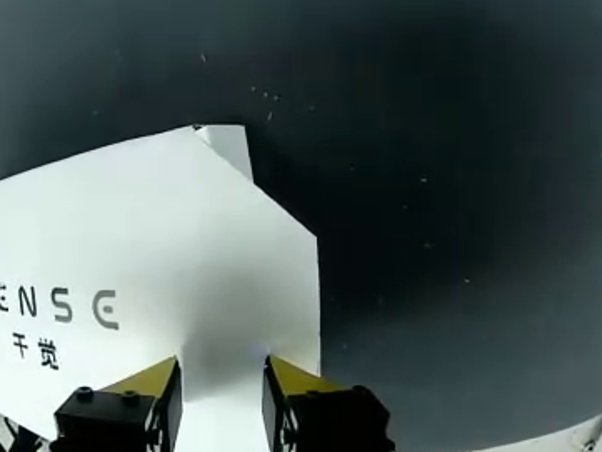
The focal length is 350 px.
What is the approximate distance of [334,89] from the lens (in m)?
0.135

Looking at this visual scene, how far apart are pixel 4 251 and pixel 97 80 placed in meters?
0.103

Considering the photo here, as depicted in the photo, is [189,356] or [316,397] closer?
[316,397]

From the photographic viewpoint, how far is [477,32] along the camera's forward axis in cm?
11.8

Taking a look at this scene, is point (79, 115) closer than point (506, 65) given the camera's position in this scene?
No

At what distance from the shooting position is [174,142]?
112 mm

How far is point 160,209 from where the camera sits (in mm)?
116

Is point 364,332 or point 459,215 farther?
point 364,332

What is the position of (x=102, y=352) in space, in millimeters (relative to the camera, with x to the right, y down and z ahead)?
(-81, 54, 124)

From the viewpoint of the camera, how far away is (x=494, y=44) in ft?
0.386

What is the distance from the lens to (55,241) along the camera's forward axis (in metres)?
0.124

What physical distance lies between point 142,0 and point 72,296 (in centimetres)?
14.5

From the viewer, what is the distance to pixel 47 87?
0.153m

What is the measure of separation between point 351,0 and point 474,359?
0.172 metres

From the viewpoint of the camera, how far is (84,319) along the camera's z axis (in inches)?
4.88

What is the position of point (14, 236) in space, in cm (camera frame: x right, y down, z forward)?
(-13.8, 0.4, 12.9)

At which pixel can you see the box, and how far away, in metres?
[140, 256], 0.118 metres

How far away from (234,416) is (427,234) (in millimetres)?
106
